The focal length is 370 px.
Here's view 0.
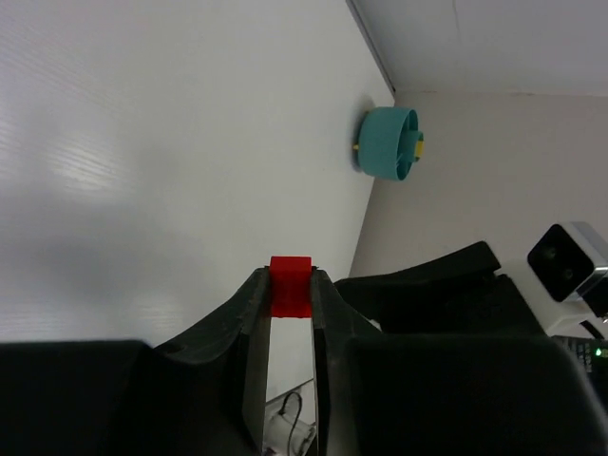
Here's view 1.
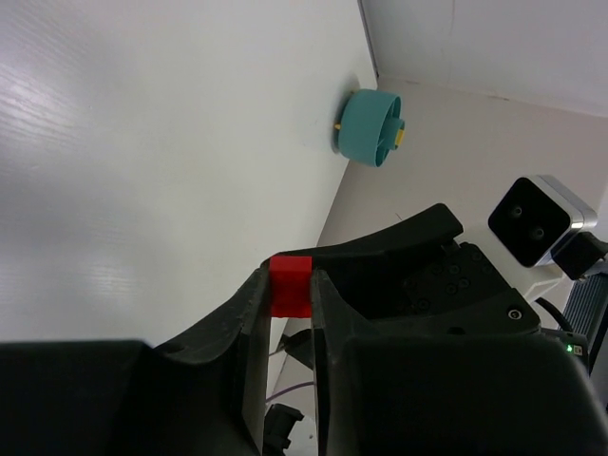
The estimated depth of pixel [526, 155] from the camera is 85.7 cm.
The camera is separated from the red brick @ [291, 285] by 14.1 cm.
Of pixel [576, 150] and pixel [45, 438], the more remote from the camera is pixel [576, 150].
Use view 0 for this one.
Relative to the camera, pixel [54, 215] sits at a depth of 28.4 cm.
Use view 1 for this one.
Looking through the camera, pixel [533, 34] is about 65.2 cm away.
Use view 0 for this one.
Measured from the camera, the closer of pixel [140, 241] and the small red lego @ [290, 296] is the small red lego @ [290, 296].
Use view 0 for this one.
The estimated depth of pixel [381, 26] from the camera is 73.6 cm.
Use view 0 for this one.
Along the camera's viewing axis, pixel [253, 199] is 50.2 cm out.
